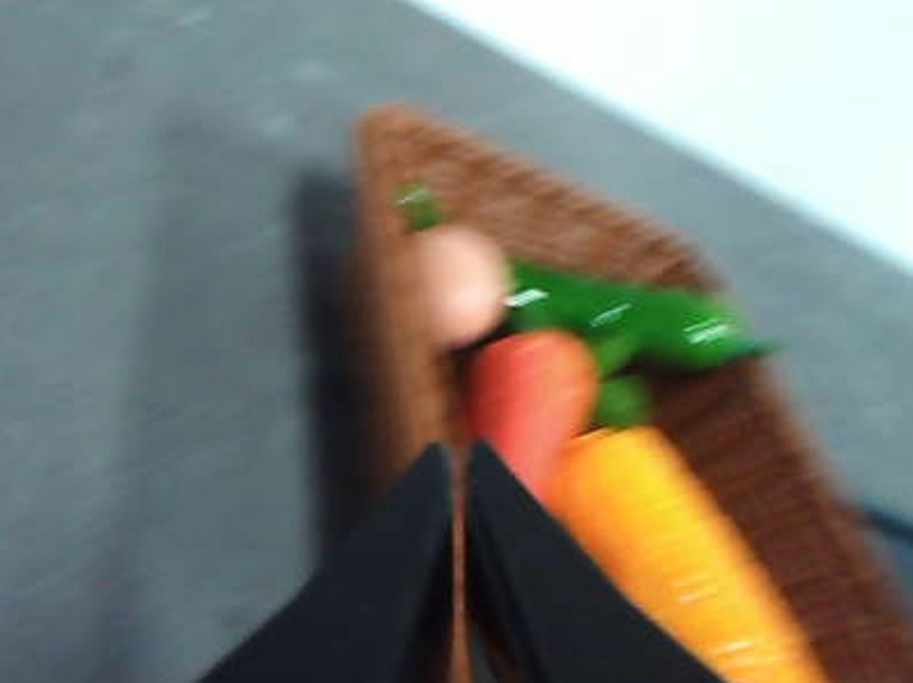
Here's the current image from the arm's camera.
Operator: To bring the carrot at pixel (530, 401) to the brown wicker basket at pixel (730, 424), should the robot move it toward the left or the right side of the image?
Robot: right
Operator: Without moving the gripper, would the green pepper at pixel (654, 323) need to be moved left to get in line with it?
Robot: yep
